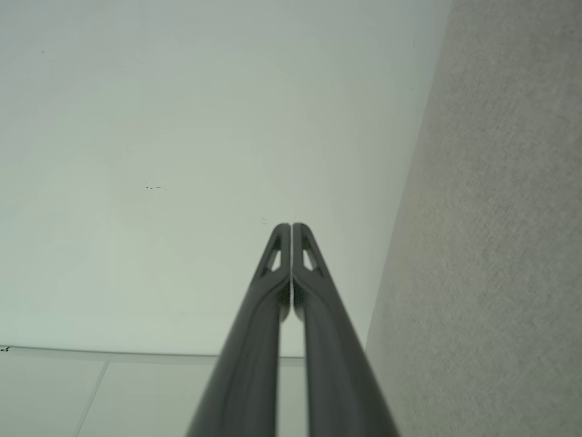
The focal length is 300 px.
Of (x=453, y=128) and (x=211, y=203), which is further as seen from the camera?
(x=211, y=203)

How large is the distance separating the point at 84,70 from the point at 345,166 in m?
0.449

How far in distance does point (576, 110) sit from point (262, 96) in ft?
1.301

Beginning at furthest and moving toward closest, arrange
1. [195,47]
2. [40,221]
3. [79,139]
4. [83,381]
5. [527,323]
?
[83,381], [40,221], [79,139], [195,47], [527,323]

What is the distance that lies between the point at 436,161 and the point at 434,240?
73mm

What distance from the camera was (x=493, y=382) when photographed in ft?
0.637

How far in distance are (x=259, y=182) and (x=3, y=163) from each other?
1.567 ft

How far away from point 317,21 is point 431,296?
0.392m

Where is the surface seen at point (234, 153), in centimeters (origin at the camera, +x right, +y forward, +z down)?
(-9.6, 50.2, -11.2)

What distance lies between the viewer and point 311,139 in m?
0.491

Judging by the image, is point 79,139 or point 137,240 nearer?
point 79,139

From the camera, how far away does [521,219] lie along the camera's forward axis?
0.558 ft

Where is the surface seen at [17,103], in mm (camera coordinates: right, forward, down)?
(-463, 472, -194)

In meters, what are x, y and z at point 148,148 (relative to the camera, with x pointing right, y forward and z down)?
(-0.244, 0.499, -0.120)

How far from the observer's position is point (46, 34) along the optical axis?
424 mm

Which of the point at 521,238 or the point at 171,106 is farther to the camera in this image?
the point at 171,106

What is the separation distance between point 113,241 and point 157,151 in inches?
9.02

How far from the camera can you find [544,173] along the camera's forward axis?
0.506 feet

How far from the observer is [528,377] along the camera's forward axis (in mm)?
165

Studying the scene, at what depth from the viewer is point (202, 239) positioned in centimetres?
58.8

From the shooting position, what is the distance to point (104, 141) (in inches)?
19.60

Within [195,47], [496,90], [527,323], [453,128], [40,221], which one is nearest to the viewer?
[527,323]

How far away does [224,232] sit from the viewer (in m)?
0.583
